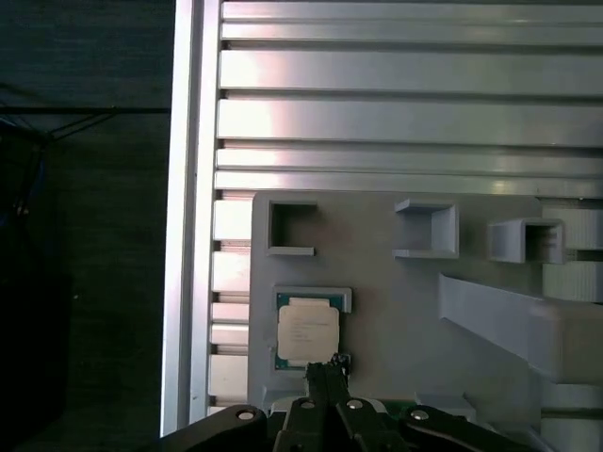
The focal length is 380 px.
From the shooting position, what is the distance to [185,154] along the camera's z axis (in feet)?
0.954

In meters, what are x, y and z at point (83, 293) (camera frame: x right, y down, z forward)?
(-0.671, 0.193, 1.146)

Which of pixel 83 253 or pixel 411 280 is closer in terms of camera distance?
pixel 411 280

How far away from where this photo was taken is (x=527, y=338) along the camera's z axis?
16.8 cm

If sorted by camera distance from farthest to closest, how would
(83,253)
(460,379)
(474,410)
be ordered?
(83,253) > (460,379) > (474,410)

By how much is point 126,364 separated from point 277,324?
1.060m

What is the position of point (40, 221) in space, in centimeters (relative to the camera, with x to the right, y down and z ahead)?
(-81.8, -2.9, 116.1)

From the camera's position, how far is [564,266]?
281mm

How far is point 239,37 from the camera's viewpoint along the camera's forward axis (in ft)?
0.966

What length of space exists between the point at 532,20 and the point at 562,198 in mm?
140

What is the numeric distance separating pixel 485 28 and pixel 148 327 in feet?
3.719

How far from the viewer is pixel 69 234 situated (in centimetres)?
115.6

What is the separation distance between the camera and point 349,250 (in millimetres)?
280

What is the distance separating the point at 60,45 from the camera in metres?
1.190

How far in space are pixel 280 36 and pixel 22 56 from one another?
1.328m

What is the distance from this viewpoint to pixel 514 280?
10.90 inches

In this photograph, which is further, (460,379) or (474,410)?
(460,379)

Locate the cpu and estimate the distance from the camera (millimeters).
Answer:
(308,331), 263 millimeters
